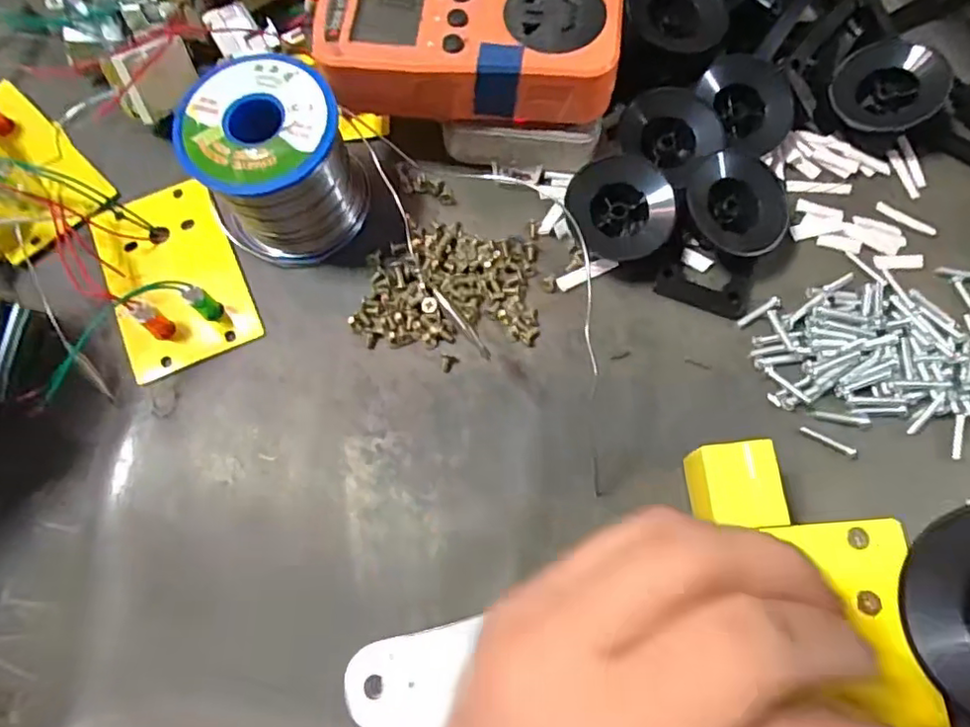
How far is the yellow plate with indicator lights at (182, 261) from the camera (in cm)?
27.8
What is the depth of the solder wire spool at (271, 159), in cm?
27.3
